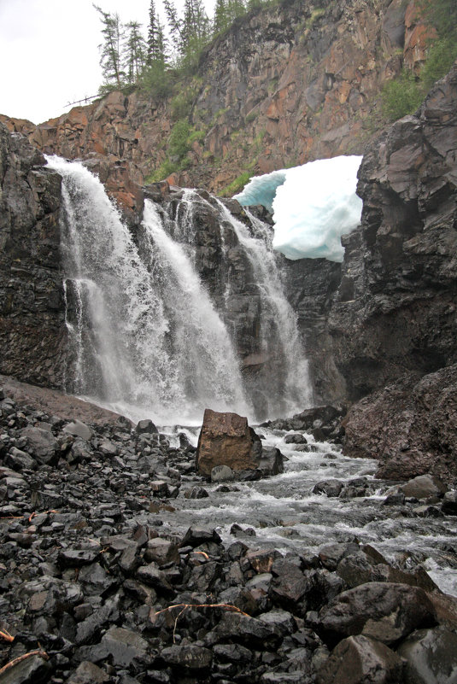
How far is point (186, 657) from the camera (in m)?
3.061
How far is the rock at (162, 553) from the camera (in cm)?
437.1
